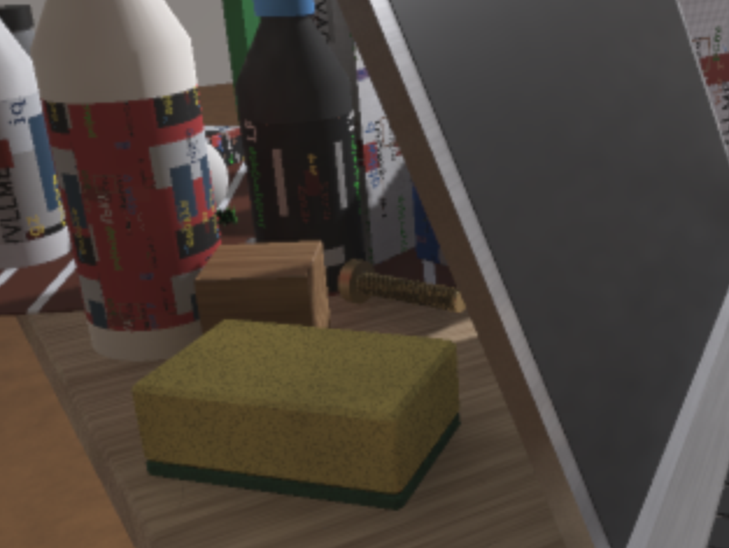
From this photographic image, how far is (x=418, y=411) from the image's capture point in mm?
355

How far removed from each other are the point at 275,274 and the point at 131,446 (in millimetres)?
93

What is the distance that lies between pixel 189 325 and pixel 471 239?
10.53 inches

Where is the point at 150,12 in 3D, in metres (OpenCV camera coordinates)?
(-0.090, -0.110, 0.457)

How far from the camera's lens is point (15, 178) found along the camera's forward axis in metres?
0.621

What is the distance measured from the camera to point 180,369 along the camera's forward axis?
385 mm

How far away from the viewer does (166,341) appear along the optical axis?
489 millimetres

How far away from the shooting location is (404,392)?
1.148 ft

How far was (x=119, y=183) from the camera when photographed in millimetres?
463

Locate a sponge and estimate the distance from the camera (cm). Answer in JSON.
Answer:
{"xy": [301, 411], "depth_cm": 34.8}

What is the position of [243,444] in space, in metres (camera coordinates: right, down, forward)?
(-0.043, 0.061, 0.363)

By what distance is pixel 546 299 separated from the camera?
276 mm

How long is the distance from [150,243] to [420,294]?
0.130m

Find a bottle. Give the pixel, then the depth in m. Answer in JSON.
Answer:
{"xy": [124, 136], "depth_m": 0.457}

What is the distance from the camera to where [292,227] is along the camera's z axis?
0.541m

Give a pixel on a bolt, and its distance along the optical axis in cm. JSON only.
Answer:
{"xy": [369, 285], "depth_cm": 52.7}
